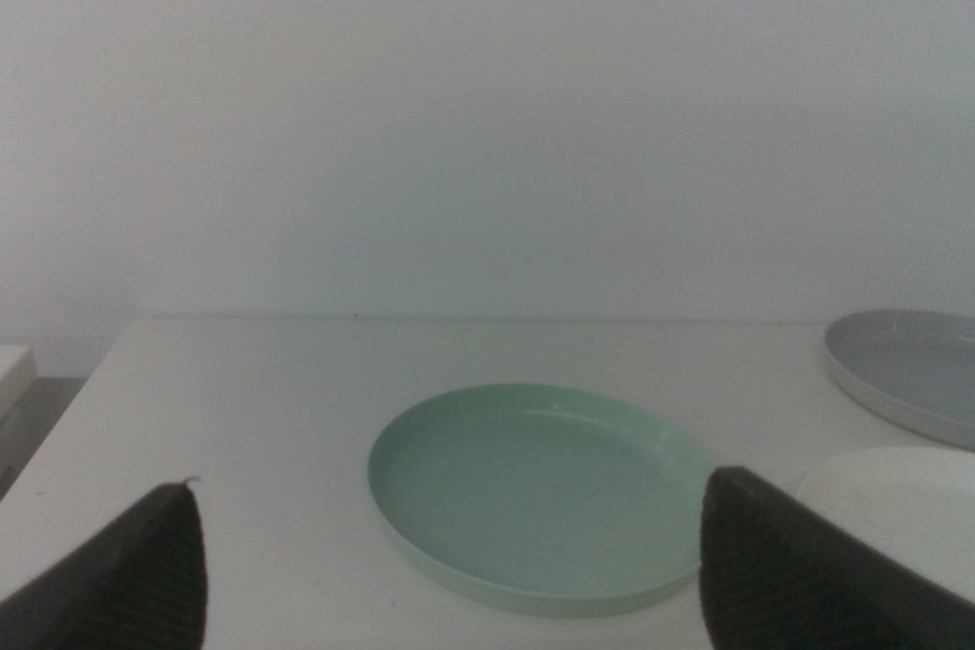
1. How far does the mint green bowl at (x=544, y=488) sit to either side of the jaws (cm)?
Around 6.1 centimeters to the right.
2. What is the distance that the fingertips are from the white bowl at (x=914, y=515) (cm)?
Around 40.5 centimeters to the white bowl at (x=914, y=515).
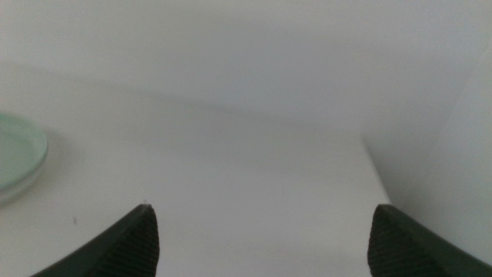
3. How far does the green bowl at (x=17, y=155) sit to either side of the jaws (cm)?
Around 27.0 centimeters to the left.
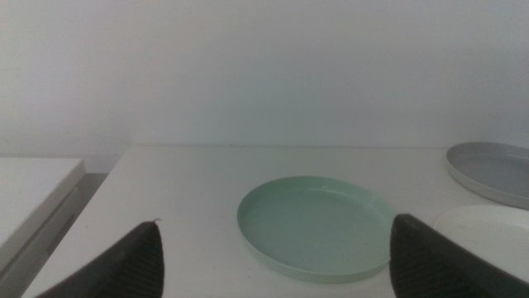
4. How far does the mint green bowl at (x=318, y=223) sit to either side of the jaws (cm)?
Around 6.1 centimeters to the right.
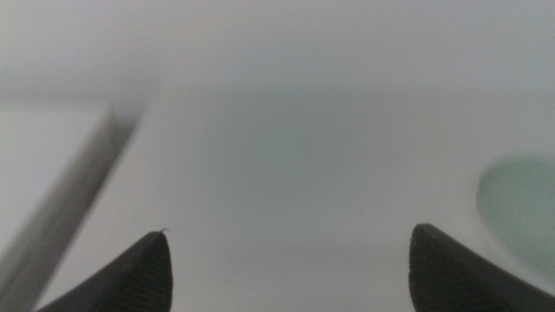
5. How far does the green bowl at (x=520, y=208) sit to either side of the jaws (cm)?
Around 24.8 centimeters to the right.
